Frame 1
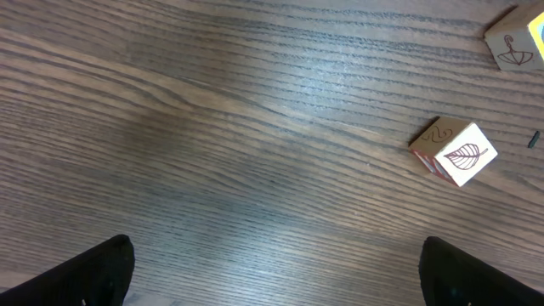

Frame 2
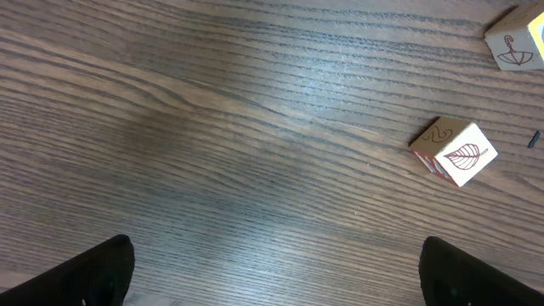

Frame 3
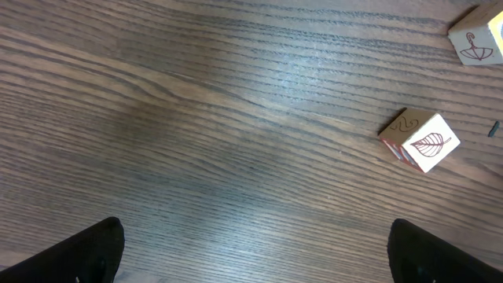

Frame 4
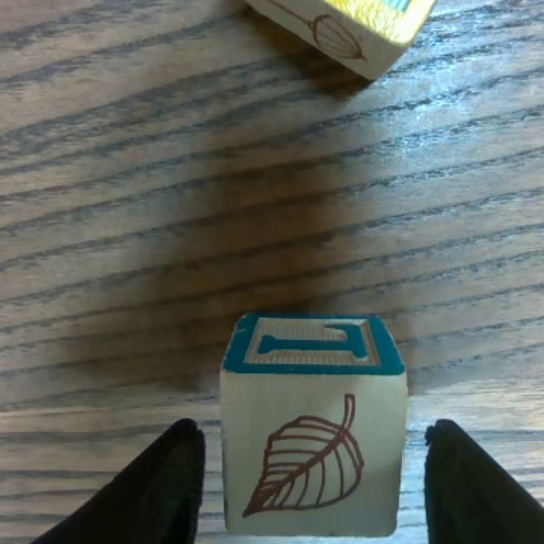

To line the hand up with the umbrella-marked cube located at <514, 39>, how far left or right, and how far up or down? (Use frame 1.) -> Go 14 cm right and 6 cm up.
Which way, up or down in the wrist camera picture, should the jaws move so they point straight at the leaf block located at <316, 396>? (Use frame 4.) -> The answer is up.
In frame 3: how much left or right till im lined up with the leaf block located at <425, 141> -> 11 cm right.
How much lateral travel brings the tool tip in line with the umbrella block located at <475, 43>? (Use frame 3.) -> For the umbrella block located at <475, 43>: 15 cm right.
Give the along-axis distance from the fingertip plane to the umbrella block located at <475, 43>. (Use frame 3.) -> 11 cm from the fingertips.
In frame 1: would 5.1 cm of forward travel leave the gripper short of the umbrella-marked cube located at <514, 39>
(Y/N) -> Y
